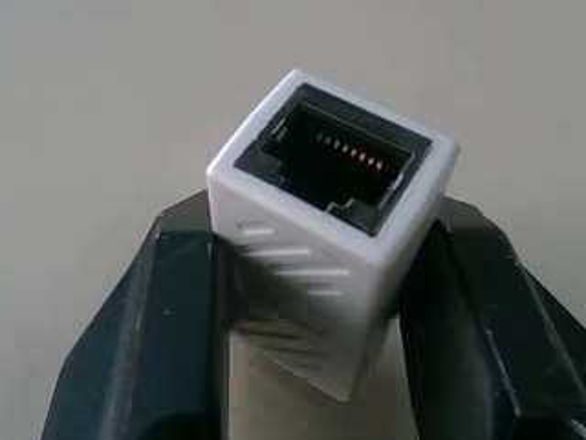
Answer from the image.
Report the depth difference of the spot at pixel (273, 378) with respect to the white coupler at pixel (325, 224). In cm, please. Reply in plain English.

Just about 2.3 centimeters.

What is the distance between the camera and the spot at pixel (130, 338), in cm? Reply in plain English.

That's 6.6 centimeters.

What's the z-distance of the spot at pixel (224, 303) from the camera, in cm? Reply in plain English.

Approximately 7.3 centimeters.

